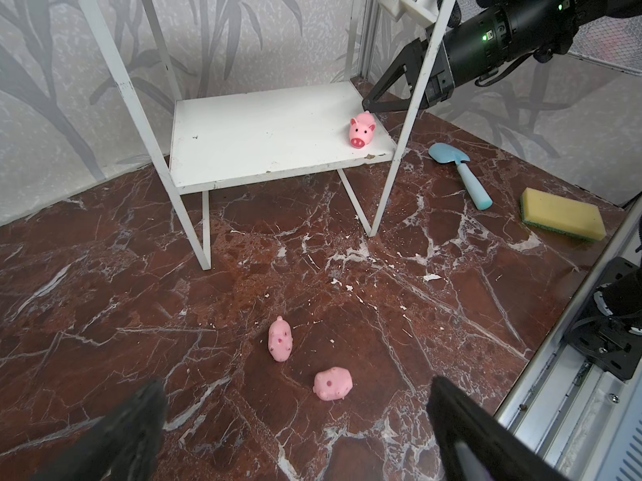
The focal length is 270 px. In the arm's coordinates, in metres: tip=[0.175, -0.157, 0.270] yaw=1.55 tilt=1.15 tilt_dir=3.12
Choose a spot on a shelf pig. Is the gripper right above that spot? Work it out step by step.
Shelf pig: at (362, 129)
Spot straight below the gripper: (297, 449)
Error right in the picture ≈ 0.088 m
Error up in the picture ≈ 0.300 m
Picture right, in the arm's axes = (cos(yaw), sin(yaw)) = (cos(1.55), sin(1.55)) = (0.021, 1.000)
Picture up, in the arm's axes = (-sin(yaw), cos(yaw)) = (-1.000, 0.021)
Move = error right · picture right + error up · picture up = 0.088 · (0.021, 1.000) + 0.300 · (-1.000, 0.021) = (-0.298, 0.094) m
Target = tip + move = (0.175, -0.157) + (-0.298, 0.094) = (-0.123, -0.063) m
Length of the move = √((-0.298)² + 0.094²) = 0.312 m
Lined up (within 0.02 m)? 0.312 ≥ 0.02, so no
